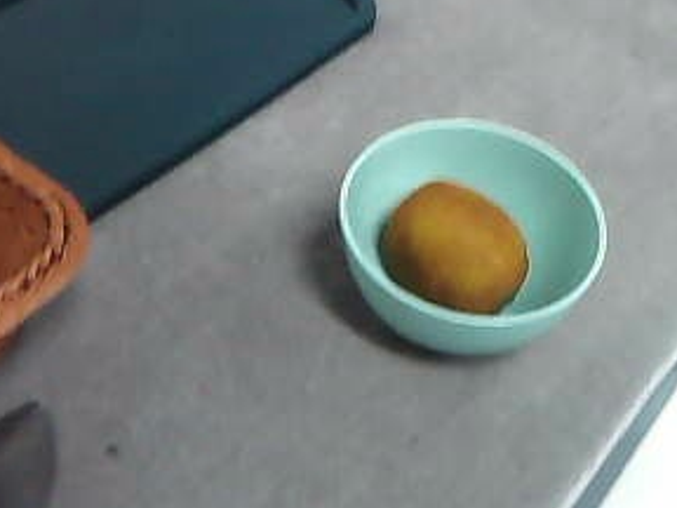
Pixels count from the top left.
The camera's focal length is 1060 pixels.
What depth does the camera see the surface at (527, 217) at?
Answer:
That's 50.8 cm.
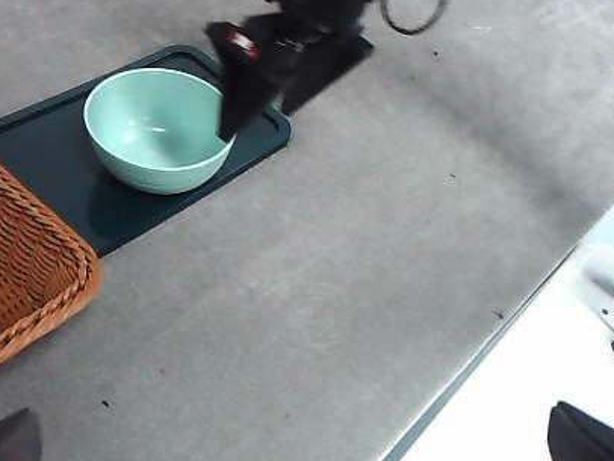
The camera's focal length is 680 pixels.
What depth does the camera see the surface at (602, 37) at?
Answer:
That's 90.6 cm.
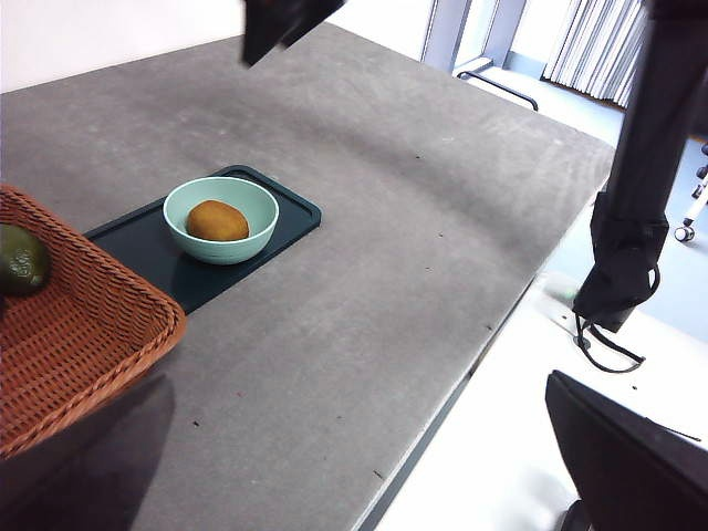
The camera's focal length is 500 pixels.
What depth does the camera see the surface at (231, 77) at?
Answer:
That's 91.2 cm.
